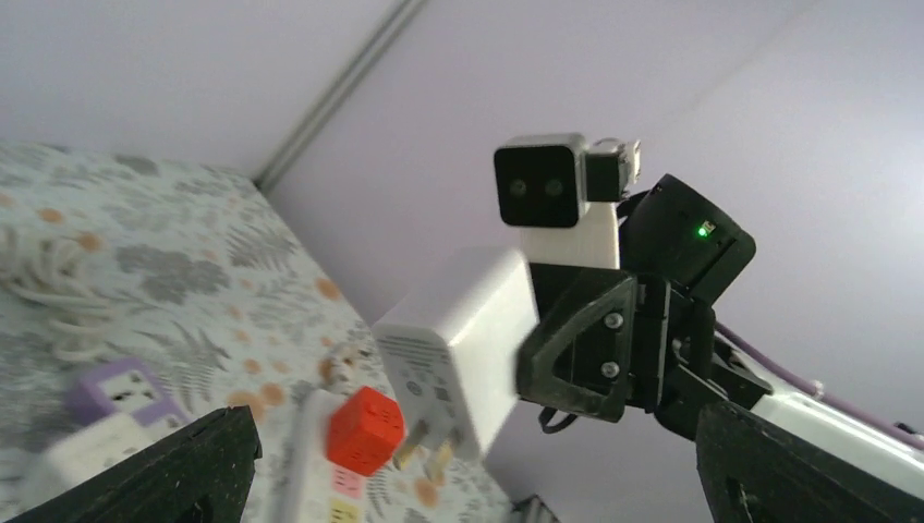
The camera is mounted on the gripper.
Between the purple power strip located at (120,387) and the plug located at (450,335), the object the gripper's fingertips would have to travel a shorter distance to reach is the plug.
Sliding the metal prong located at (418,436) over to the plug located at (450,335) would move it in the image in this vertical direction: up.
From the camera's view, relative to the purple power strip located at (120,387), the metal prong located at (418,436) is on the right.
